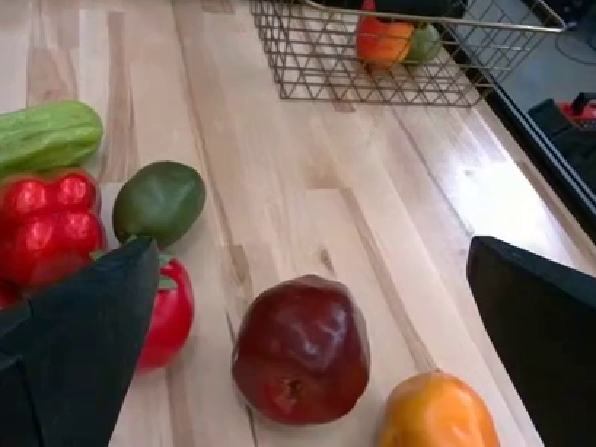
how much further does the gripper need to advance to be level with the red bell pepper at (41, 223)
12.7 cm

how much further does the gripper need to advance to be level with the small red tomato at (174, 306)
10.9 cm

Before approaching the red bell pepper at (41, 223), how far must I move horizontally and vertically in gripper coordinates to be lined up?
left by 13.6 cm, down by 5.2 cm

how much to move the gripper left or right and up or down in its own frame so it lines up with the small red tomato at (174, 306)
left by 6.6 cm, down by 9.0 cm

